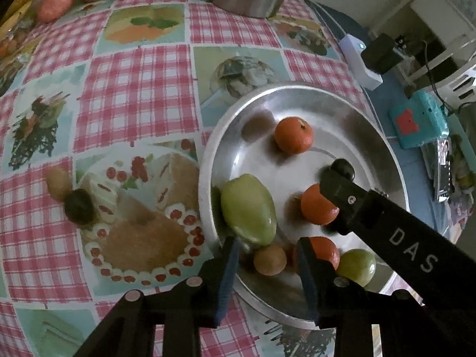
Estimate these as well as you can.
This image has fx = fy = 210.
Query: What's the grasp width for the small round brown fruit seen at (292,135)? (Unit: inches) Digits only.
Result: 1.4
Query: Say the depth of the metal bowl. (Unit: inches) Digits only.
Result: 7.0
